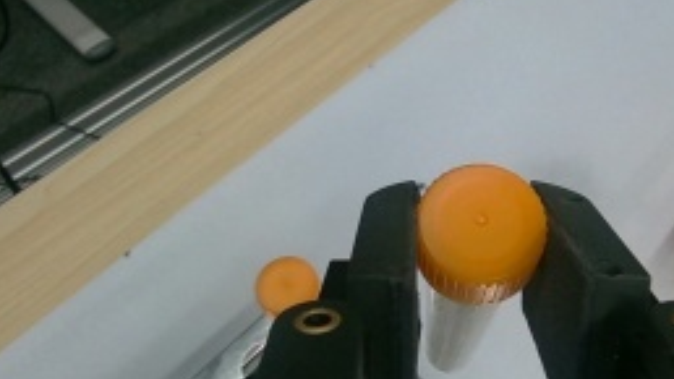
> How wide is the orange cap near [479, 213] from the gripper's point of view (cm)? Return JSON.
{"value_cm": 2.0}
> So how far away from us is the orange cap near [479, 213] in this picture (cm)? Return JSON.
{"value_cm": 9.0}
